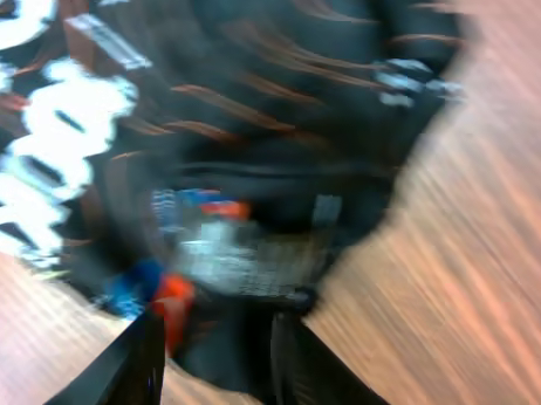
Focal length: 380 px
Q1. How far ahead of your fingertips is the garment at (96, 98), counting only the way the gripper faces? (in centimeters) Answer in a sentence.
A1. Counting only the direction the gripper points, the garment at (96, 98) is ahead of the jaw tips by 7.8 cm.

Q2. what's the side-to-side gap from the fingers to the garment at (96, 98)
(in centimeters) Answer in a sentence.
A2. Laterally, the garment at (96, 98) lies away from the gripper tips by 4.7 cm left.

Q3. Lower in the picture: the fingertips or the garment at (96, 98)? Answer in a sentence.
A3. In the picture, the fingertips appear lower than the garment at (96, 98).

